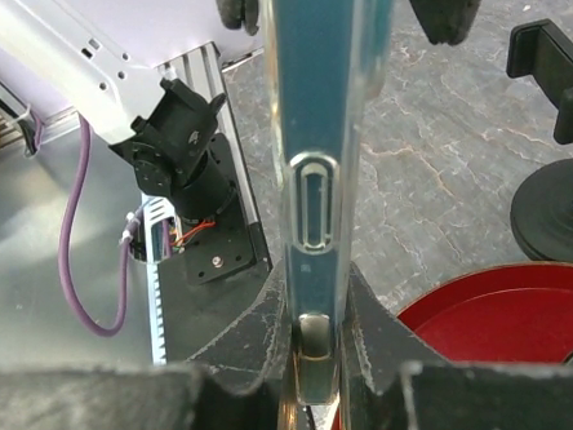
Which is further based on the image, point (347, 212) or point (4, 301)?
point (4, 301)

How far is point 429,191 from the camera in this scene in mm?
471

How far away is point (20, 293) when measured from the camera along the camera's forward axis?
0.593 metres

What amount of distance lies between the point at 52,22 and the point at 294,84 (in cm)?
38.5

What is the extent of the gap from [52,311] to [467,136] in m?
0.472

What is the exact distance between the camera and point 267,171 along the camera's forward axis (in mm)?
564

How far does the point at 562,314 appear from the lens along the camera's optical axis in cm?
35.9

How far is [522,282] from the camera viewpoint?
376 millimetres

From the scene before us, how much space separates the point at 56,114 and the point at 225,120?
306 mm

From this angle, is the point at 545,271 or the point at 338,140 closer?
the point at 338,140

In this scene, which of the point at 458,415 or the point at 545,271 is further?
the point at 545,271

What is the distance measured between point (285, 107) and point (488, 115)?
1.609ft

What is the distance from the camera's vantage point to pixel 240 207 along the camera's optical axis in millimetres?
533

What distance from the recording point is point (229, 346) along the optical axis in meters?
0.087

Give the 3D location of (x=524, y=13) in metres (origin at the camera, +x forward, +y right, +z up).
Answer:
(0.558, 0.277, 0.234)

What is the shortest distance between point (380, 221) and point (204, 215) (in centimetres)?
17.9

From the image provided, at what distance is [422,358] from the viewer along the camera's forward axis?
0.079 meters

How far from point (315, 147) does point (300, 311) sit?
0.044m

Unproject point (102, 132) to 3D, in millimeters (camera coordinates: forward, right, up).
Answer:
(427, -151, 68)

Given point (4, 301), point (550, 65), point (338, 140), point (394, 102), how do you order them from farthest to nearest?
point (4, 301)
point (394, 102)
point (550, 65)
point (338, 140)

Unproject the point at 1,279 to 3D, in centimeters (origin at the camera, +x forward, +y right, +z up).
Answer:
(62.0, -33.4, -7.6)

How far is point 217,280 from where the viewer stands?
0.496 meters

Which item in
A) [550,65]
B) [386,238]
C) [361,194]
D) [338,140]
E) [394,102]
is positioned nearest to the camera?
[338,140]
